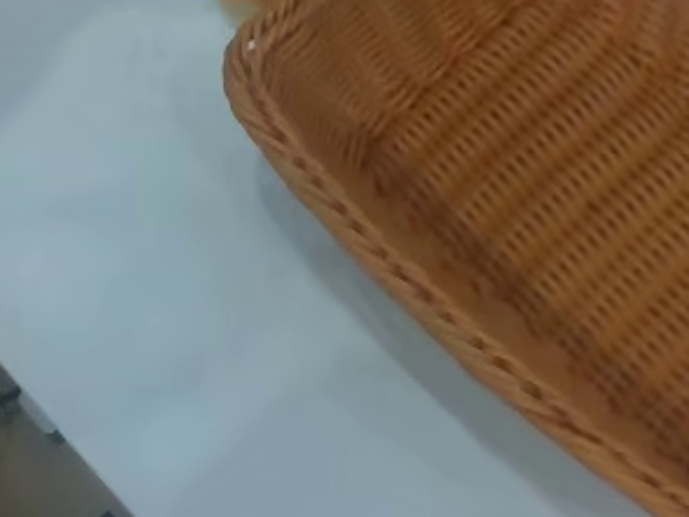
- basket visible: Yep
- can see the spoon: Nope
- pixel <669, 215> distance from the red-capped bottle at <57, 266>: Not visible
